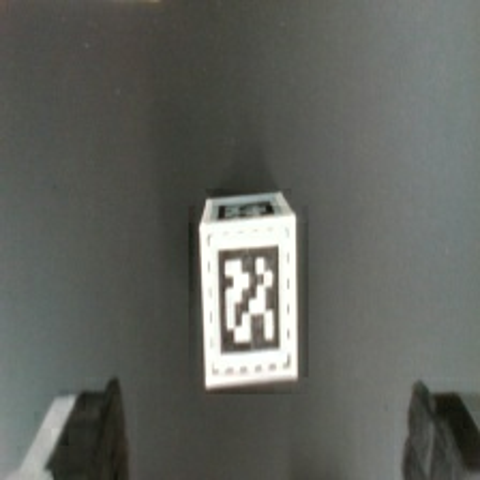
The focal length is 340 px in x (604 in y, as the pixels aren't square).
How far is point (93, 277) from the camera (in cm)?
13.8
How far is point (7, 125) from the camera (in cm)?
13.1
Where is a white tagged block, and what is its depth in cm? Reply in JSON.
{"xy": [249, 243], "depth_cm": 10.9}
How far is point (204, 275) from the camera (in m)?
0.109
